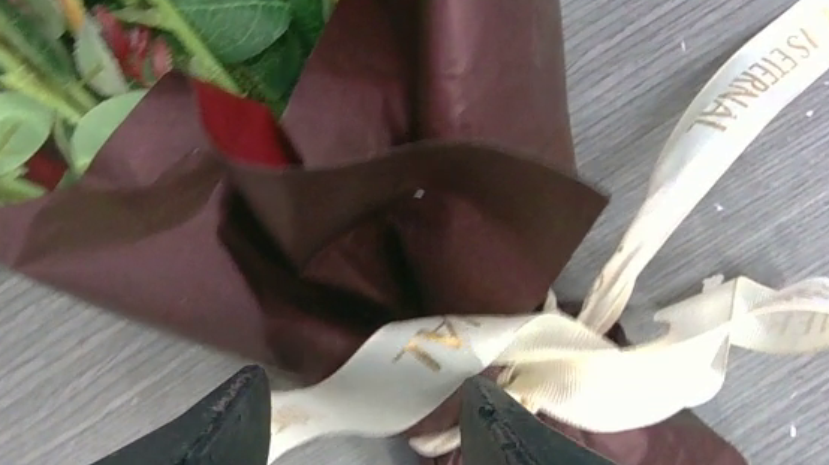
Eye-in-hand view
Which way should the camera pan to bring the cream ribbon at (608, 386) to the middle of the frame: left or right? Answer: Right
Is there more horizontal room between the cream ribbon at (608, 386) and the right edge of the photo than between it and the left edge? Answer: No
